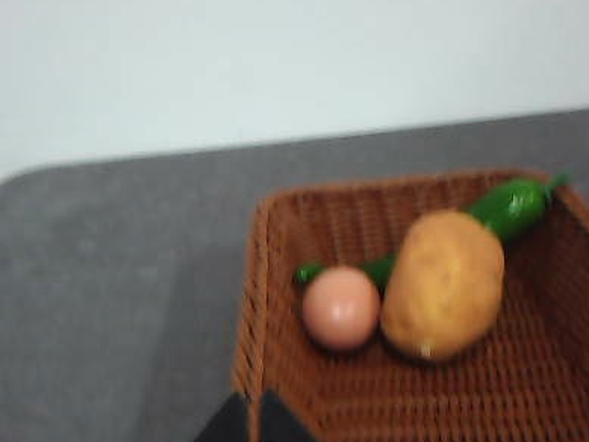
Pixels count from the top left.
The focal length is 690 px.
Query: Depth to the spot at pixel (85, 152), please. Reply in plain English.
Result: The depth of the spot at pixel (85, 152) is 73.7cm.
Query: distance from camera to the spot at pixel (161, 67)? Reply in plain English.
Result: The scene depth at the spot at pixel (161, 67) is 70.6cm.
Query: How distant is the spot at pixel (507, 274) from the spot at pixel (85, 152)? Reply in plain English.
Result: Taking depth into account, the spot at pixel (85, 152) and the spot at pixel (507, 274) are 47.6cm apart.
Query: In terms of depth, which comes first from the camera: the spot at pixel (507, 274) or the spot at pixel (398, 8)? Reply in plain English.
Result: Of the spot at pixel (398, 8) and the spot at pixel (507, 274), the one nearer the lens is the spot at pixel (507, 274).
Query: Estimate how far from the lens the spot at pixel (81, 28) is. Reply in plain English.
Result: Along the camera's viewing axis, the spot at pixel (81, 28) is 68.3cm out.
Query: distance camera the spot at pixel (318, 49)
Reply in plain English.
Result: The spot at pixel (318, 49) appears at a camera distance of 71.1cm.
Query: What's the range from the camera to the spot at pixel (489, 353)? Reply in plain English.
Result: Judging by eye, the spot at pixel (489, 353) is 37.6cm from the camera.
